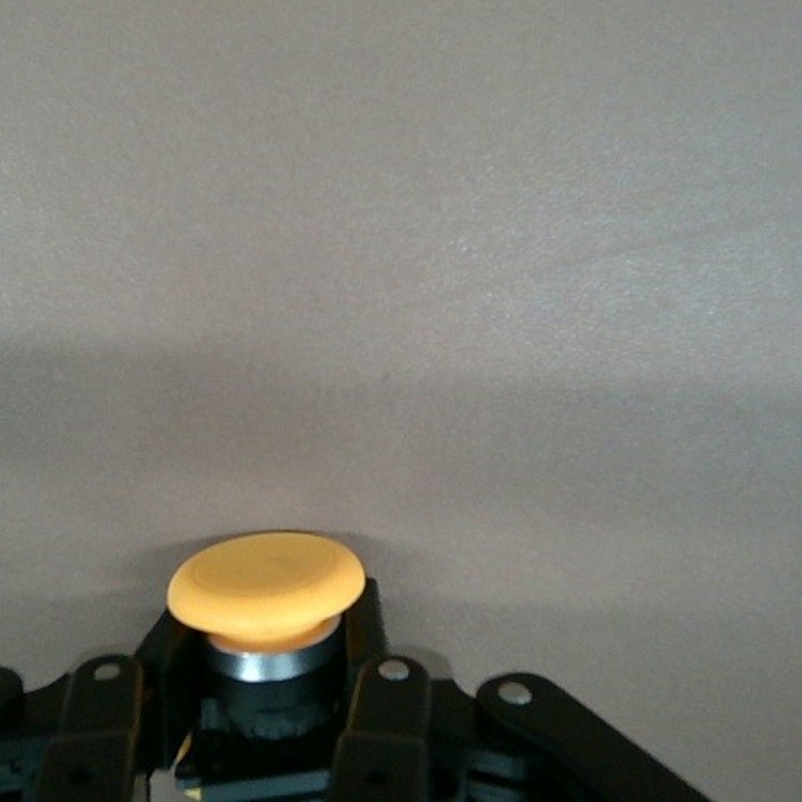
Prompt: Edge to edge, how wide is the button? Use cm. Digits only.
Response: 3.7

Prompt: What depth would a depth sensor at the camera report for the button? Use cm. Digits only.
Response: 12.7

